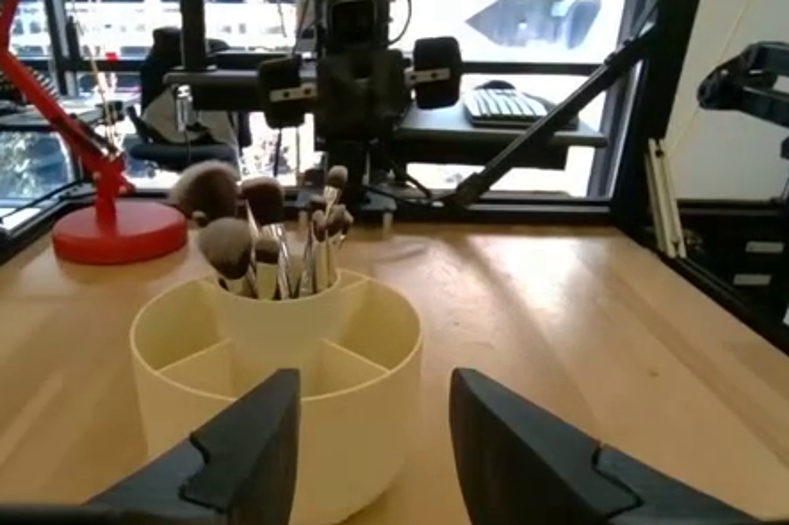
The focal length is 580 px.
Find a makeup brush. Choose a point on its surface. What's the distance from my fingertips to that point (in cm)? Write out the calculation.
Where the fingertips would meet: at (378, 392), depth ≈ 11.0 cm
Makeup brush: at (221, 241), depth ≈ 26.2 cm
Ahead = object depth - fingertip depth = 26.2 - 11.0 = 15.2 cm
Right of the fingertips ≈ -5.7 cm
Down from the fingertips ≈ -4.2 cm
Distance = sqrt(ahead^2 + right^2 + down^2) = sqrt(15.2^2 + (-5.7)^2 + (-4.2)^2) = 16.8 cm
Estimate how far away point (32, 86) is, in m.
0.646
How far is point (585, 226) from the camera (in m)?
0.770
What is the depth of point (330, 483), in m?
0.270
